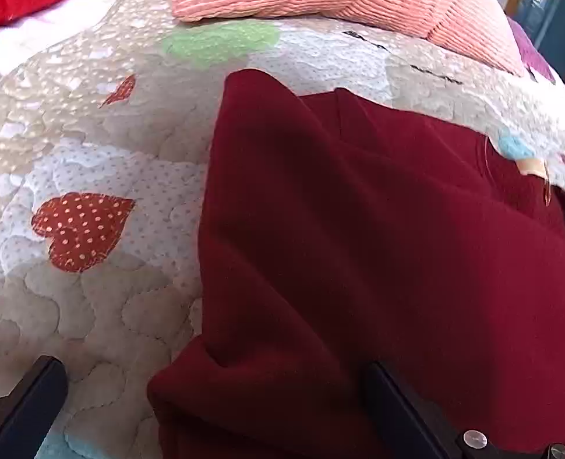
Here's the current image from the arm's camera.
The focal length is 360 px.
1. Work out how far the spot at pixel (174, 309) is from the camera's viewpoint.
4.8 in.
2. the spot at pixel (69, 77) further than 20 in from cam
No.
3. Please identify which of the spot at pixel (472, 131) and the spot at pixel (229, 109) is nearest the camera.
The spot at pixel (229, 109).
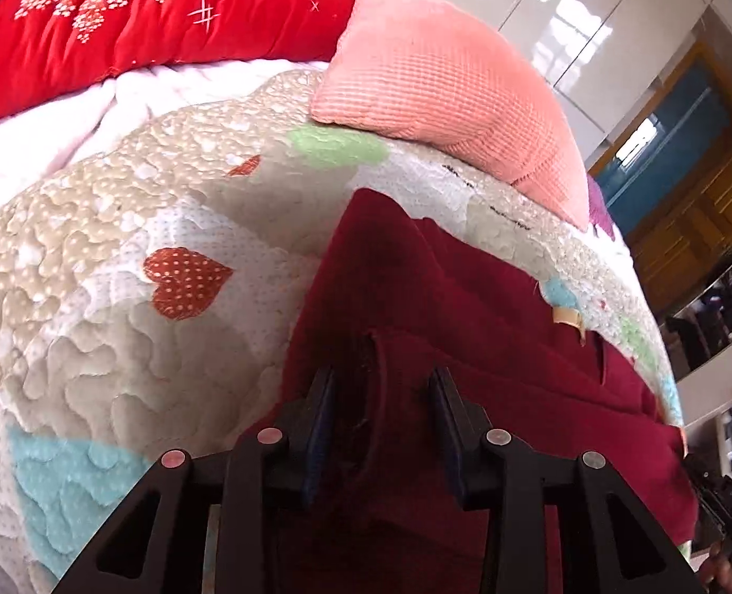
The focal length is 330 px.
4. Work out how far the spot at pixel (369, 182) is from the camera's viewpoint.
9.7 in.
5. the spot at pixel (266, 137) further than 5.6 in from cam
Yes.
6. Please identify which of the spot at pixel (545, 47) and the spot at pixel (214, 77) is nearest the camera.
The spot at pixel (214, 77).
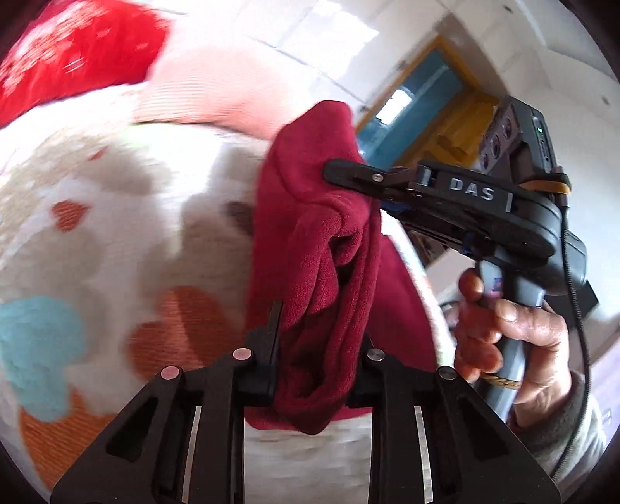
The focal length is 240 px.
7. Work out how far the spot at pixel (359, 379) is from the camera's viewpoint.
2.8 in.
8. the spot at pixel (456, 89) further than 180 in from cam
No.
9. Please identify which of the spot at pixel (451, 324) and the spot at pixel (432, 67) is nearest the camera.
The spot at pixel (451, 324).
